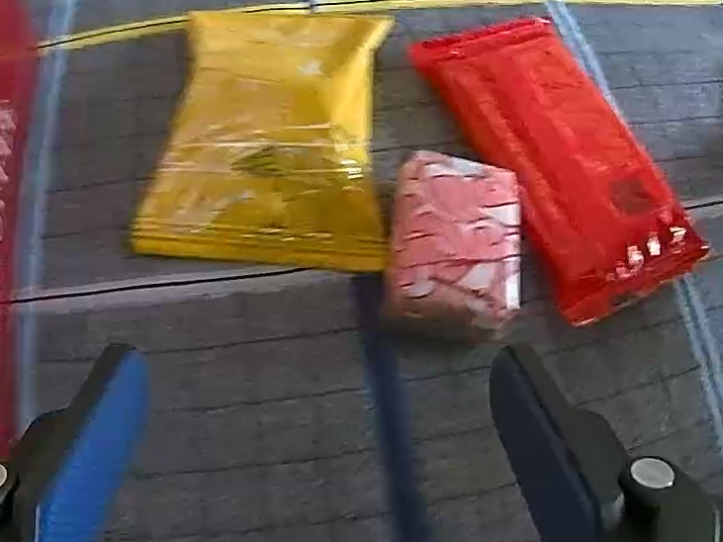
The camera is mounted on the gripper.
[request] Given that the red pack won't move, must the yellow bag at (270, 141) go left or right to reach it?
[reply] right
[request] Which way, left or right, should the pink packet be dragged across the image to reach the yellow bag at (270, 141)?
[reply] left
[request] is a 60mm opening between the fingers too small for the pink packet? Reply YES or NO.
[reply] NO
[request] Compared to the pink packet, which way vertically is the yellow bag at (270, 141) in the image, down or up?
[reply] up
